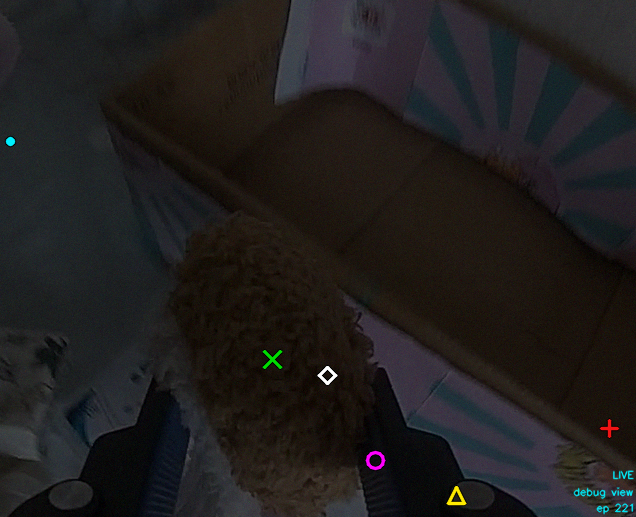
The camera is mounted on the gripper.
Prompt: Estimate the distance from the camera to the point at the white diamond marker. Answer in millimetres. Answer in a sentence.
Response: I'd estimate 108 millimetres.

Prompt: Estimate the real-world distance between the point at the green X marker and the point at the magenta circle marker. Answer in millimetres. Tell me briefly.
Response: Just about 27 millimetres.

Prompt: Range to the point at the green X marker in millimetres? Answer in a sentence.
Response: Its depth is about 107 millimetres.

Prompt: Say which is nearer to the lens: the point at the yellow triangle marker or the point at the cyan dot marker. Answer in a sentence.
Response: The nearer one is the point at the yellow triangle marker.

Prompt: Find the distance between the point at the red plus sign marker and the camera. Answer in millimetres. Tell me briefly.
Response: Approximately 282 millimetres.

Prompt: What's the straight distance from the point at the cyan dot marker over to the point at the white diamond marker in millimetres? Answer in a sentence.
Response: My estimate is 373 millimetres.

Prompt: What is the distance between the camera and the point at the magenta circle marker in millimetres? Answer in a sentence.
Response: The camera is 98 millimetres from the point at the magenta circle marker.

